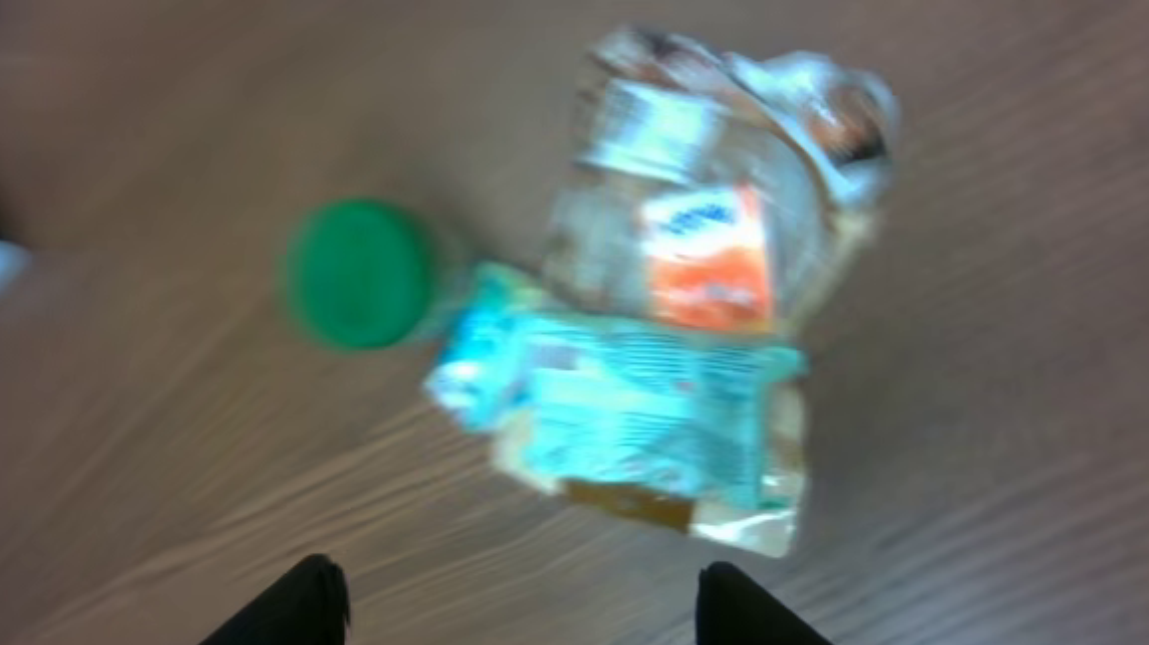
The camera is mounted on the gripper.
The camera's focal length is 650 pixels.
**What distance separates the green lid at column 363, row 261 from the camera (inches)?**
Approximately 10.6 inches.

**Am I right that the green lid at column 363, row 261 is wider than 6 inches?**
No.

